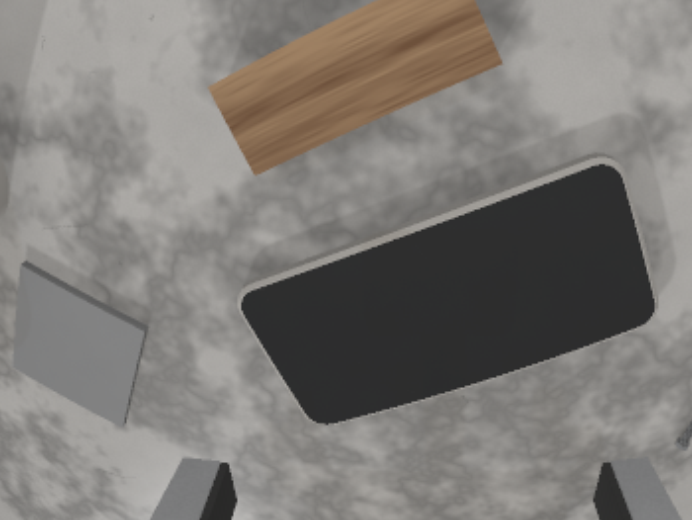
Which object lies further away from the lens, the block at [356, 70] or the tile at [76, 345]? the tile
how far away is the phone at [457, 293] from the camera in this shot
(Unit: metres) 0.206 m
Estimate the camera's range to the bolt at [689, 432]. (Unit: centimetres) 22.7 cm
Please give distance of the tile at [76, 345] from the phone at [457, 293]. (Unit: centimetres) 16.9 cm
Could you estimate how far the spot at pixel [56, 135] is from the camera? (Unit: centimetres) 21.0 cm
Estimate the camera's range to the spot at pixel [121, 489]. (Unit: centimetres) 29.9 cm
